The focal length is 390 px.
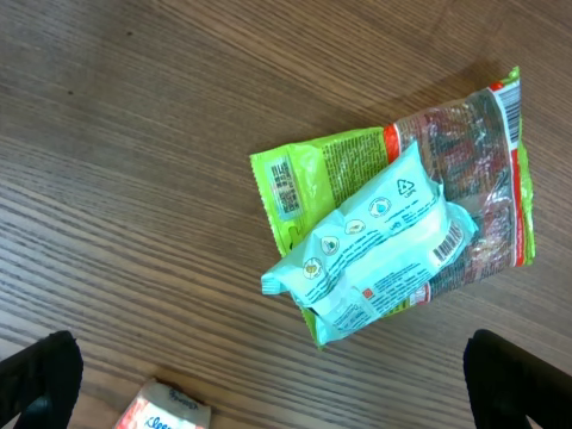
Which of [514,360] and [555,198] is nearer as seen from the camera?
[514,360]

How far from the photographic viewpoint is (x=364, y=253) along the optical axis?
0.233m

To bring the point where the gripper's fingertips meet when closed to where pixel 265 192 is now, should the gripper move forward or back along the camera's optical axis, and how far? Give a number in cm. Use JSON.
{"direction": "forward", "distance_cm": 14.1}

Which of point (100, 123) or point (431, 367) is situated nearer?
point (100, 123)

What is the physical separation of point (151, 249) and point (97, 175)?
0.055m

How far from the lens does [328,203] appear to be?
0.242 metres

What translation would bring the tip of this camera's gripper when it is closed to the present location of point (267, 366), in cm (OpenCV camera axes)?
(-1.0, 7.7, 18.7)

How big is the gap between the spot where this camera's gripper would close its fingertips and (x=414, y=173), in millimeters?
151

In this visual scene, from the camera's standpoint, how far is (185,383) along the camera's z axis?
0.893ft

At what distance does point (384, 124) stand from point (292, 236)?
93 millimetres

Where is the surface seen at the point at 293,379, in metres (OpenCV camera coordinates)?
(0.006, 0.124, 0.289)

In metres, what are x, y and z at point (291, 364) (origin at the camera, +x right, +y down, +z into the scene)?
(0.004, 0.110, 0.285)

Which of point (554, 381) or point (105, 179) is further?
point (105, 179)

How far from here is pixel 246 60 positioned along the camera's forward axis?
0.732 ft

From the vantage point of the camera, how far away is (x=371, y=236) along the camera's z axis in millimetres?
228

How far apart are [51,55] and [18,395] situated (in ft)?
0.631

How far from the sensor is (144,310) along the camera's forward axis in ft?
0.825

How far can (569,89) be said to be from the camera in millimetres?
270

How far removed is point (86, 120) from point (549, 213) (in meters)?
0.327

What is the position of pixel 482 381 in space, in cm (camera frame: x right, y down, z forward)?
(4.5, 3.9, 8.9)

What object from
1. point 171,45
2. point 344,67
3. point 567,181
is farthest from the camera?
point 567,181

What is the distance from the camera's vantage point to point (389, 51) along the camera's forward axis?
0.782 ft

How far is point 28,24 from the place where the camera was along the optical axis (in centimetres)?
19.6

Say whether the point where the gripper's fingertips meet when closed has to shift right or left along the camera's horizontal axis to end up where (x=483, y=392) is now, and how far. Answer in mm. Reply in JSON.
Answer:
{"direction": "right", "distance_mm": 49}

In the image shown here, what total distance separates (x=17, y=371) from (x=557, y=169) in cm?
33.5

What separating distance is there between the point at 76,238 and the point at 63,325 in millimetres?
61

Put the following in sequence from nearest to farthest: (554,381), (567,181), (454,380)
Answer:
(554,381) → (567,181) → (454,380)
